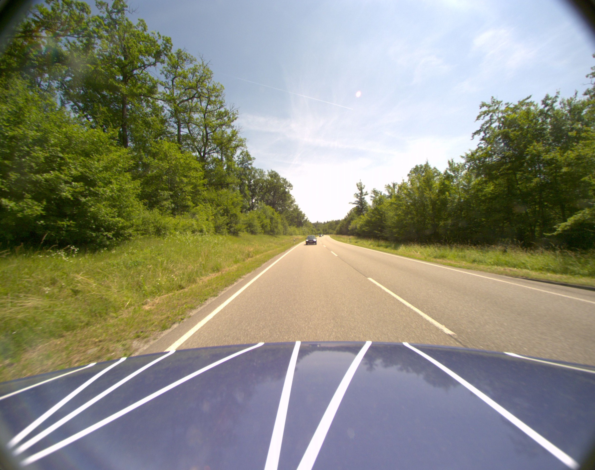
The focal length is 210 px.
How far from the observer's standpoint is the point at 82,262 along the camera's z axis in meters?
7.11

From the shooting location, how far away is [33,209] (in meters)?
6.53

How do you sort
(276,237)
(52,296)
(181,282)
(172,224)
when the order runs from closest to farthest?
(52,296)
(181,282)
(172,224)
(276,237)

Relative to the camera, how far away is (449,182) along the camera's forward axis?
20985 mm

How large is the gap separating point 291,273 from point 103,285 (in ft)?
20.2

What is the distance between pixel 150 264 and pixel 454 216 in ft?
83.9

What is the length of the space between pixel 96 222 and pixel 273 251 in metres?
15.2

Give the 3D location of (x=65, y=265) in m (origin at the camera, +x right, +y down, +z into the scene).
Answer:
(-7.22, 0.88, 6.48)

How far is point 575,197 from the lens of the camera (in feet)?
38.8

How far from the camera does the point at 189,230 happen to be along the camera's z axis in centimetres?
1785

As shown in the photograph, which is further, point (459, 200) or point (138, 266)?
point (459, 200)

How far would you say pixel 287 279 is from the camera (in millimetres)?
7993

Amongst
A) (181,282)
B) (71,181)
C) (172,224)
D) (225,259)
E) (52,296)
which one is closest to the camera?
(52,296)

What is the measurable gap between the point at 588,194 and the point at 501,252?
4594mm

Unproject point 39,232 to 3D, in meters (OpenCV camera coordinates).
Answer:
(-8.73, -0.17, 7.05)

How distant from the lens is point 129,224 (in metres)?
9.89

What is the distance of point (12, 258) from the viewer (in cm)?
646

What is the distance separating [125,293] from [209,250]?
9.61m

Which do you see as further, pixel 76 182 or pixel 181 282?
pixel 76 182

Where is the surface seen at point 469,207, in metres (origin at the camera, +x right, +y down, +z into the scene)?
(16.56, -2.89, 20.22)

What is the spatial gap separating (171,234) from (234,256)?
5.05m

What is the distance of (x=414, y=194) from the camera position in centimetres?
2443

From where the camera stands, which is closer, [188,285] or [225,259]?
[188,285]
